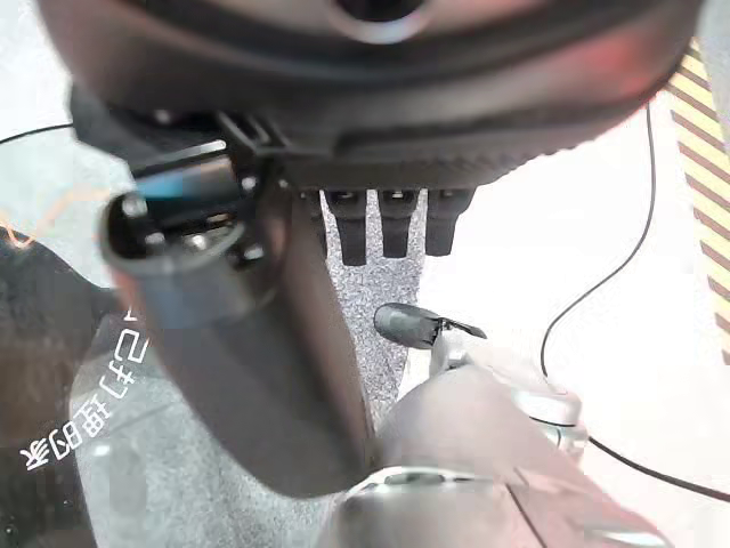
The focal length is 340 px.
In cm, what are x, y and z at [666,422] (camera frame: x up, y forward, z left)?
(-23.5, 58.5, -52.1)

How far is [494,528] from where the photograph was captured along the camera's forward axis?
8.4 centimetres

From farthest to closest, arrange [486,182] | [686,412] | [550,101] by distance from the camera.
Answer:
[686,412], [486,182], [550,101]

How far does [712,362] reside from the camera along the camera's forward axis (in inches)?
23.42

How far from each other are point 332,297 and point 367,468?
0.171ft

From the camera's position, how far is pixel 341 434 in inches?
3.25

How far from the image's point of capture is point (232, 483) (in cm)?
61.9

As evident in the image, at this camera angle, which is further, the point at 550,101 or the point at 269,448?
the point at 269,448

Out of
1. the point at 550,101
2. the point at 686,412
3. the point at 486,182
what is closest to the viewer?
the point at 550,101

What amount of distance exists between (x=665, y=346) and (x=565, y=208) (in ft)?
0.98

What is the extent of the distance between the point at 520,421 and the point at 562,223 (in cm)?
58.3

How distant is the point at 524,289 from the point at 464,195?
0.59m

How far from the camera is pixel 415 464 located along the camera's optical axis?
108mm

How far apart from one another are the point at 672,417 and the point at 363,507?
0.74m

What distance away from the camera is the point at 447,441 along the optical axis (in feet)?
0.41

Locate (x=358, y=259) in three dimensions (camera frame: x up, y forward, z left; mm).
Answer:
(12, 157, 2)

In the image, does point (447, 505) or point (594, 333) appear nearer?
point (447, 505)

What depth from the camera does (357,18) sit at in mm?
44

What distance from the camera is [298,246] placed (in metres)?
0.06

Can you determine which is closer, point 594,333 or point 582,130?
point 582,130

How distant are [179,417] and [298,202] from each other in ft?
2.36

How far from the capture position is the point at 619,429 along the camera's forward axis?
600 millimetres

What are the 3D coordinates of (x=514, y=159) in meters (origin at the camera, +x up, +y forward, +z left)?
(0.023, 0.062, -0.027)
